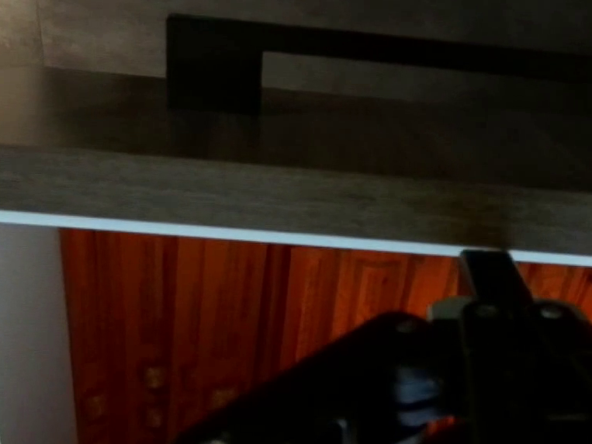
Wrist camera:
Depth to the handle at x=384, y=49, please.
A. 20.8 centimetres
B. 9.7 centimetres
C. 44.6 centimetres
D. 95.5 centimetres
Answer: A. 20.8 centimetres
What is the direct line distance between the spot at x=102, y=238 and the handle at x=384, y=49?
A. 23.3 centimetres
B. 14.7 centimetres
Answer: B. 14.7 centimetres
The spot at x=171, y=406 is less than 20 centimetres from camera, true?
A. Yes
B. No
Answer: B. No
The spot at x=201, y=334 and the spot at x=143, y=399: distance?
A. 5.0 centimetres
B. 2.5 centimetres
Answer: A. 5.0 centimetres
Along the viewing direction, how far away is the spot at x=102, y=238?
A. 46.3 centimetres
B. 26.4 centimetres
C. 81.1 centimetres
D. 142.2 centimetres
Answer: B. 26.4 centimetres
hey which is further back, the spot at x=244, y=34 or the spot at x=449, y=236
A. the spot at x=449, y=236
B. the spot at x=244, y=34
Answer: B. the spot at x=244, y=34
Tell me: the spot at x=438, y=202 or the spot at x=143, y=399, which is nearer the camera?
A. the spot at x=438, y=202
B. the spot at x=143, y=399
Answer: A. the spot at x=438, y=202
